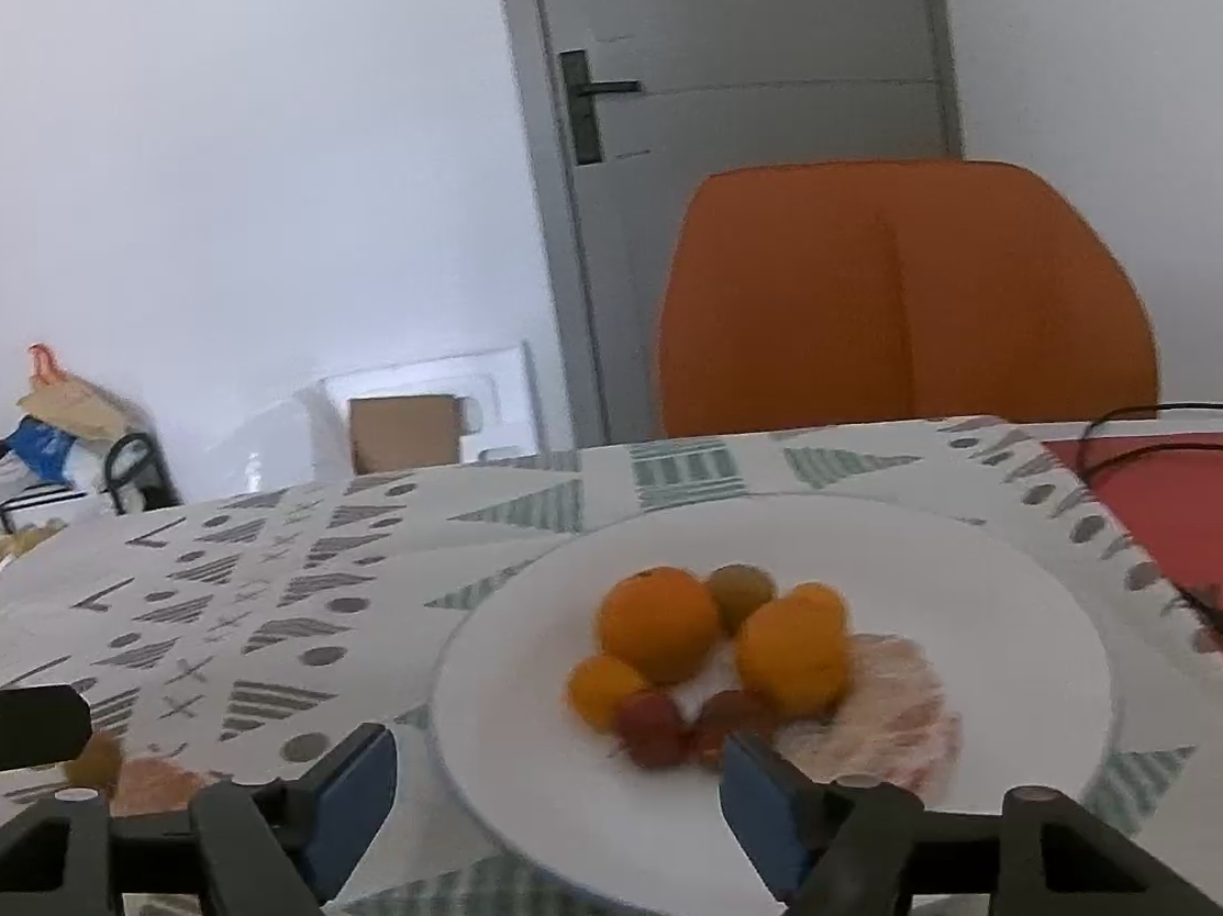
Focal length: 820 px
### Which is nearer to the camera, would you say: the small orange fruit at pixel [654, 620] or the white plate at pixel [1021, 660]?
The white plate.

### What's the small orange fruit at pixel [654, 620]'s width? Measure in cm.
4.0 cm.

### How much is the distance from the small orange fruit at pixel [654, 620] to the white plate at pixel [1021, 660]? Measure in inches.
4.7 in.

